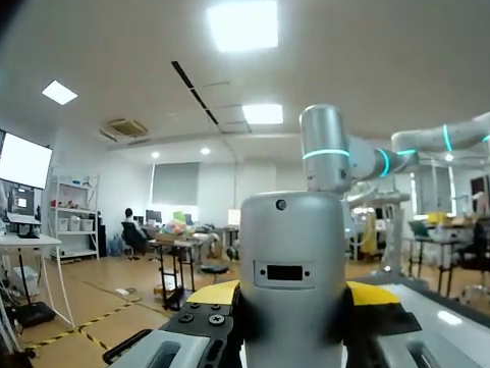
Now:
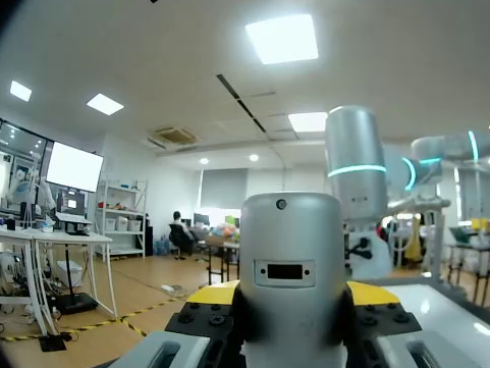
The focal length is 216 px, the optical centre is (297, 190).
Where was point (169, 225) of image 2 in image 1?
[121, 224]
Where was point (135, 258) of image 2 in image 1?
[90, 260]
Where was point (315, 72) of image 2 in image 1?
[274, 62]
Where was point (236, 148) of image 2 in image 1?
[188, 141]
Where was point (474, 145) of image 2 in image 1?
[447, 139]
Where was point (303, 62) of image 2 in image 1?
[262, 51]
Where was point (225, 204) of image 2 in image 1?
[176, 200]
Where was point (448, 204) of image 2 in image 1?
[408, 198]
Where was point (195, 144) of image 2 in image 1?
[146, 136]
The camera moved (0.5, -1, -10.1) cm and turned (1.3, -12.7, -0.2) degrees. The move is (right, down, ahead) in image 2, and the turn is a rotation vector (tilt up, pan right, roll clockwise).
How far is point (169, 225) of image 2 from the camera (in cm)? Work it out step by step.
In image 1: (121, 224)
Lens distortion: too large to triangulate
Depth by eye ≈ 455.4 cm
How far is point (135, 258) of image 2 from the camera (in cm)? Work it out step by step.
In image 1: (90, 260)
Lens distortion: too large to triangulate
Depth by eye ≈ 339.6 cm
